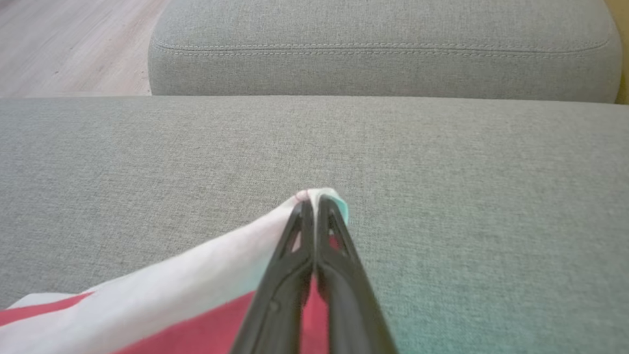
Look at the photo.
Operator: Say whether point x=98, y=209 is located less than 7 centimetres from the camera that shot this. (yes/no)
Robot: No.
Operator: For this image, determine the depth of point x=627, y=290.
Robot: The image puts point x=627, y=290 at a depth of 12.5 centimetres.
Operator: What's the distance to point x=219, y=195 from the camera position?
Robot: The distance from the camera to point x=219, y=195 comes out to 17.3 centimetres.
Operator: What depth would a depth sensor at the camera report for point x=487, y=40?
Robot: Along the camera's viewing axis, point x=487, y=40 is 31.1 centimetres out.
Operator: Of point x=238, y=138 and point x=488, y=27, is the latter farther from the camera? (yes/no)
Robot: Yes.
Operator: Compute the norm of the vector from point x=488, y=27 to point x=570, y=75.
Robot: A straight line from point x=488, y=27 to point x=570, y=75 would be 9.4 centimetres long.
Operator: Point x=570, y=75 — depth?
Robot: Looking through the camera, point x=570, y=75 is about 31.3 centimetres away.
